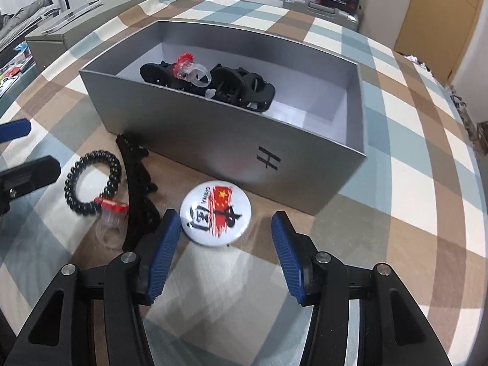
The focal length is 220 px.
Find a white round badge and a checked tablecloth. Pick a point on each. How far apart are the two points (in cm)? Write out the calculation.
White round badge: pixel (216, 215), depth ~ 12.0 cm
Checked tablecloth: pixel (412, 161), depth ~ 15.7 cm
Offset in the image plane ~ 19.5 cm
Depth offset = 15.7 - 12.0 = 3.7 cm
Straight-line distance = sqrt(offset in the image plane**2 + depth offset**2) = sqrt(19.5**2 + 3.7**2) = 19.8 cm
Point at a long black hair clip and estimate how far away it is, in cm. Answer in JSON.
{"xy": [138, 186], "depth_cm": 12.7}
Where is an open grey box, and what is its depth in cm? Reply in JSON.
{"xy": [206, 140], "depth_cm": 11.6}
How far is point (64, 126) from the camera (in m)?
0.173
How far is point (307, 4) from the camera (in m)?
0.954
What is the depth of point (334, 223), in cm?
12.6
